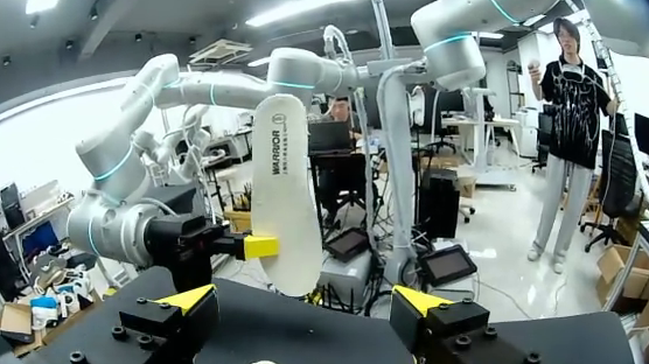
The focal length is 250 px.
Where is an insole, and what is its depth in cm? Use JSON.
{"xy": [284, 211], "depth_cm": 28.8}
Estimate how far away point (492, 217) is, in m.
1.853
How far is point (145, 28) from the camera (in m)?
2.852
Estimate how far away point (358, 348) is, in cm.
31.9
